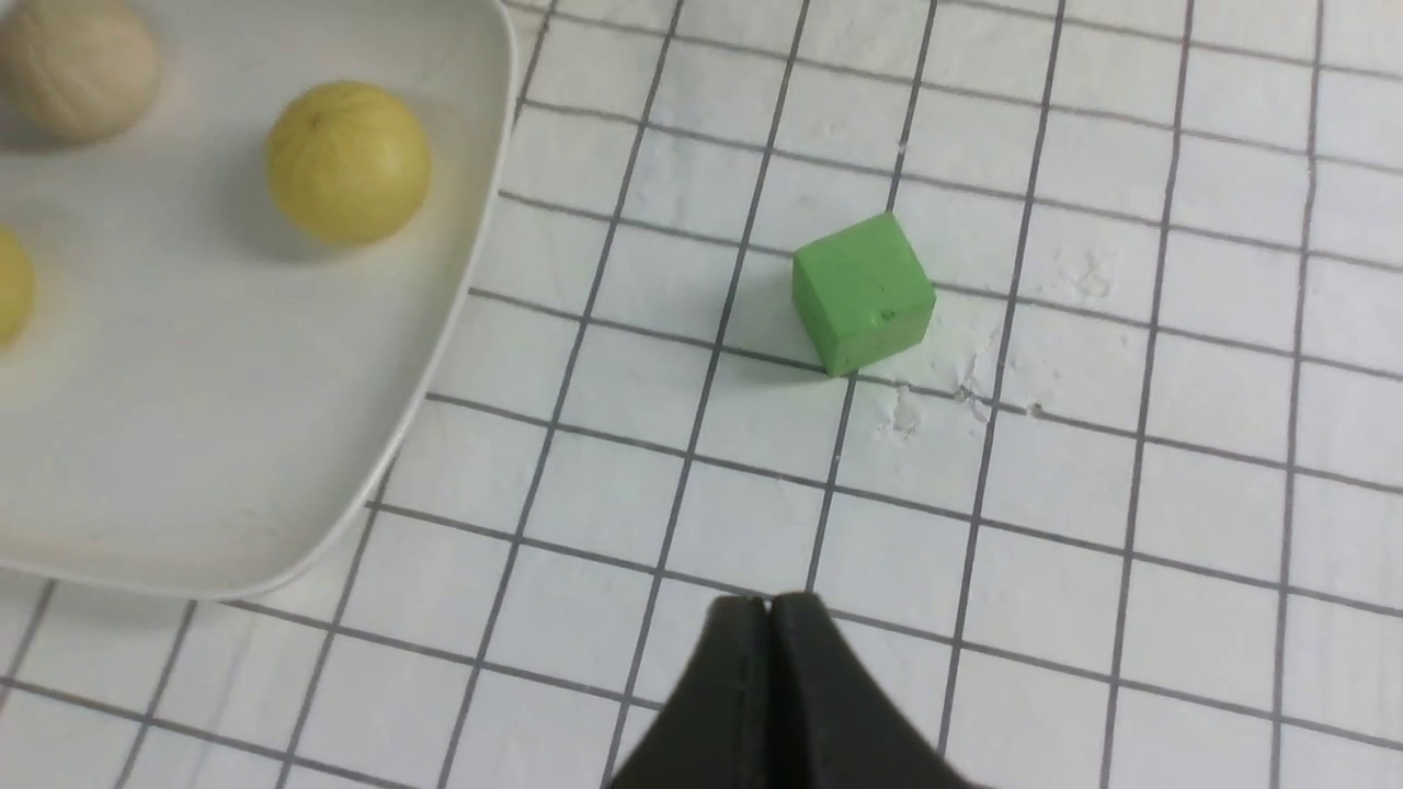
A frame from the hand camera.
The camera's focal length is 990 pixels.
1. Would a 3.9 inches slot accommodate the green cube @ (864, 292) widthwise? Reply YES or NO.
YES
2. Estimate the camera's range to the green cube @ (864, 292). Reply in plain English.
I'd say 12.5 inches.
